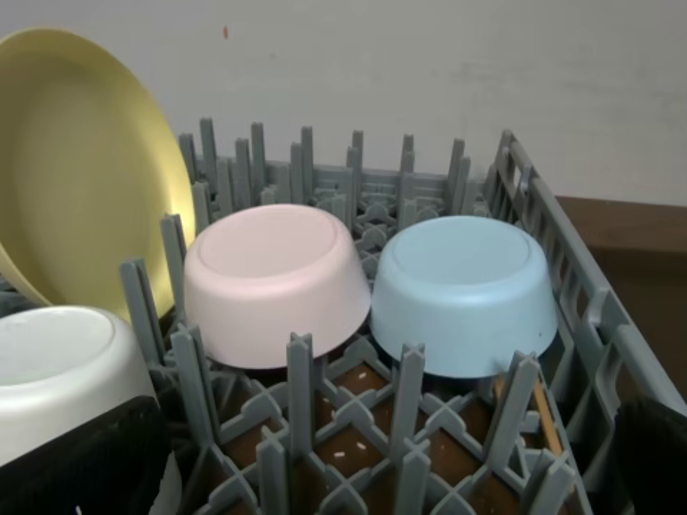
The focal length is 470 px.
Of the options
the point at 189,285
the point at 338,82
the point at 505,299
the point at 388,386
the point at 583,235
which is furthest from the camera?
the point at 338,82

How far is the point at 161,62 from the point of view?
56.7cm

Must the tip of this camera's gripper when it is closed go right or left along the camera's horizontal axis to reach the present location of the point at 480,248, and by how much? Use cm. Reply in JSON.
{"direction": "right", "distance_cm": 7.3}

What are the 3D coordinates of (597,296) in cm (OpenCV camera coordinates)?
(14.1, 2.2, 24.5)

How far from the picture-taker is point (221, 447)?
26.3cm

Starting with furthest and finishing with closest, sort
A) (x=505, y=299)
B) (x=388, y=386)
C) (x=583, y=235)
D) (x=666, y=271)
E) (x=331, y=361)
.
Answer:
(x=583, y=235) → (x=666, y=271) → (x=331, y=361) → (x=388, y=386) → (x=505, y=299)

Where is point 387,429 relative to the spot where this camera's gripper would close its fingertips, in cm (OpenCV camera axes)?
(1.8, 6.7, 17.5)

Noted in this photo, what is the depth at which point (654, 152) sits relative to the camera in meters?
0.55

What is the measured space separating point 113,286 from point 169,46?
0.36 meters

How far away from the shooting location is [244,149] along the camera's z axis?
496mm

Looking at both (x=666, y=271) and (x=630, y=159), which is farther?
(x=630, y=159)

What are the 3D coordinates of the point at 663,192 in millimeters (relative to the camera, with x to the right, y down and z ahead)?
(423, -86, 575)

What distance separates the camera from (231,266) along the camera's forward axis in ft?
0.85

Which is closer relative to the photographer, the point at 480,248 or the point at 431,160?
the point at 480,248

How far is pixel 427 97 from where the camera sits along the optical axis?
1.810 ft

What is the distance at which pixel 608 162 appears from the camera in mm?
565

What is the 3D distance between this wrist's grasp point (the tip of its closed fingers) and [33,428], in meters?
0.12

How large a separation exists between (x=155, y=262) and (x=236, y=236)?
100 mm

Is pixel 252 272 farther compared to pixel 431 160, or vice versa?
pixel 431 160

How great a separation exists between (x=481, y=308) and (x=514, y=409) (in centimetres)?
5.2

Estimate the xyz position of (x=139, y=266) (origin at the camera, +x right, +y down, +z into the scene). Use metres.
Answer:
(-0.115, 0.005, 0.273)

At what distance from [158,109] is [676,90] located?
1.837ft

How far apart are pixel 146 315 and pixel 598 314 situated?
0.852 feet

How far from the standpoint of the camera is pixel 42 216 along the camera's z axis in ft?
0.92

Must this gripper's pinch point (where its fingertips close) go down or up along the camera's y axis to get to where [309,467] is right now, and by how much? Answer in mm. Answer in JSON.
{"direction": "down", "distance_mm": 77}

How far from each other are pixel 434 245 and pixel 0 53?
0.810 feet

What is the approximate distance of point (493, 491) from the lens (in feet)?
0.79
